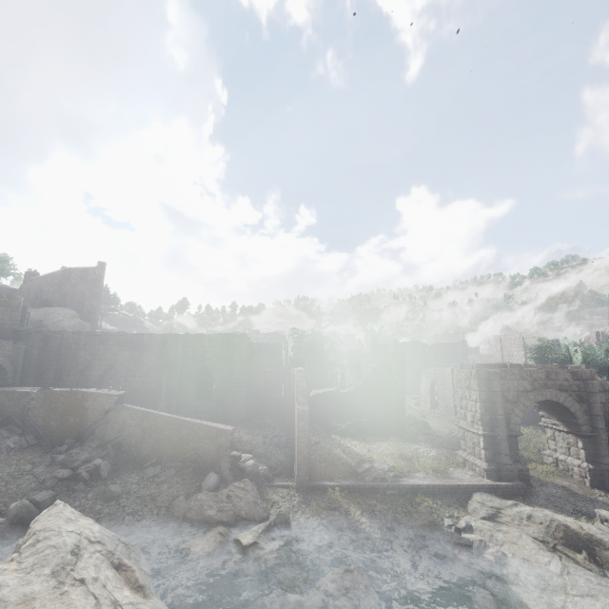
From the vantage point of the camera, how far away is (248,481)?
44.3 ft

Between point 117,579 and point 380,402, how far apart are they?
2283 centimetres

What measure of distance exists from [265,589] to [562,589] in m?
9.84

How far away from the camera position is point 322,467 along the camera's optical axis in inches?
669

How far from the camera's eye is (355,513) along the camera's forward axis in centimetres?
1362

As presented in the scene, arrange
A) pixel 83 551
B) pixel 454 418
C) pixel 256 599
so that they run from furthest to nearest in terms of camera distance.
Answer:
pixel 454 418, pixel 256 599, pixel 83 551

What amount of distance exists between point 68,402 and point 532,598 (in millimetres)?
21298

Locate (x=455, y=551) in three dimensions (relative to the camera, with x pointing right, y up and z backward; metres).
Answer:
(5.74, -9.40, -11.59)

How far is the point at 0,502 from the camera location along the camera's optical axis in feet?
39.0

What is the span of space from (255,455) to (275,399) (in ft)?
30.8

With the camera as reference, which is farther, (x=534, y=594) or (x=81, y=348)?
(x=81, y=348)

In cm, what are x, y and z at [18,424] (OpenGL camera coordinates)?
(-1504, -633, -1602)

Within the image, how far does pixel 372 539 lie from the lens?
12.3 meters

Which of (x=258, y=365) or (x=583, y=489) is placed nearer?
(x=583, y=489)

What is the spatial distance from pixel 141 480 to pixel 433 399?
39.6 m

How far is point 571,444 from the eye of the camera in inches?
694

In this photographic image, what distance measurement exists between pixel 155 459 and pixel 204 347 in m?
11.6

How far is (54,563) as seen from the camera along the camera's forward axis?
22.8ft

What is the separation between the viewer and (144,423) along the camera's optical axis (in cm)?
1593

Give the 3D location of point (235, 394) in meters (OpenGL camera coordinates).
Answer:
(-5.81, -7.57, -25.62)

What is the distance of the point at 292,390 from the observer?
16797mm

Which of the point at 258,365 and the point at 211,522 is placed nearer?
the point at 211,522

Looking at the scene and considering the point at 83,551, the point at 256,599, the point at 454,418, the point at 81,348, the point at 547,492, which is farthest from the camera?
the point at 454,418
